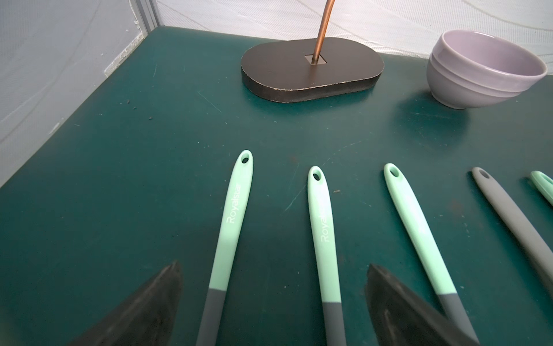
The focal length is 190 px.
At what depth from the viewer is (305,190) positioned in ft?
0.58

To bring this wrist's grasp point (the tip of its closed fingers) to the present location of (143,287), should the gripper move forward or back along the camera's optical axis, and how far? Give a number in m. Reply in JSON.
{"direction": "back", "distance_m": 0.019}

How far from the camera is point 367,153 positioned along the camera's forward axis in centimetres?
20.9

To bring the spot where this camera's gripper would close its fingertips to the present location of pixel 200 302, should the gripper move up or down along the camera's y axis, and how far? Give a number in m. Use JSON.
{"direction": "down", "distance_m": 0.031}

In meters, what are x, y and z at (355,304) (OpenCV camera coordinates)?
(0.055, 0.086, 0.130)

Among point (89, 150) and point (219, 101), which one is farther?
point (219, 101)

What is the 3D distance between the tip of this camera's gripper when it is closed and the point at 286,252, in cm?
5.3

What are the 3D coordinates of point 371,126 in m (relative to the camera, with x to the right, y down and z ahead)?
(0.119, -0.047, 0.236)

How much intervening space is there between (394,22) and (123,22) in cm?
43.9

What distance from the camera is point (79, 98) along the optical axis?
0.26 metres

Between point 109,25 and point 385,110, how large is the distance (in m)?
0.42

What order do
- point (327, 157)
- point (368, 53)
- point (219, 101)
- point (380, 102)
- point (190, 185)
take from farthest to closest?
point (368, 53) → point (380, 102) → point (219, 101) → point (327, 157) → point (190, 185)

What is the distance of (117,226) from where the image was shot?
14.9 cm

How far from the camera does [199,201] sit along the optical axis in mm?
164

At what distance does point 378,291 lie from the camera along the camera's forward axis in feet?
0.28

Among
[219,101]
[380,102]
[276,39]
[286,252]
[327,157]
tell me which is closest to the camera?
[286,252]

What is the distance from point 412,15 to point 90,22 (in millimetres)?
477

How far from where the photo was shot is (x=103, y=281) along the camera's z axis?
0.421ft

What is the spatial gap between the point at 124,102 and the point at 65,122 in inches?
2.33

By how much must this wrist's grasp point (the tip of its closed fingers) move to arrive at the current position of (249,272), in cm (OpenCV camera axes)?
(-1.7, 1.9, 4.1)

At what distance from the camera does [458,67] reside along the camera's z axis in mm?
223

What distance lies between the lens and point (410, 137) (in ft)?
0.75

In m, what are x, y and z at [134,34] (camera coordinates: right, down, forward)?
(-0.237, -0.212, 0.329)

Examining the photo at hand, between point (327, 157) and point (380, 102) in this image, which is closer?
point (327, 157)

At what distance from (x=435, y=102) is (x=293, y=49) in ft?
0.71

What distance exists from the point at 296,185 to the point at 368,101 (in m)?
0.17

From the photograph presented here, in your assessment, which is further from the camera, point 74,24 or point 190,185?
point 74,24
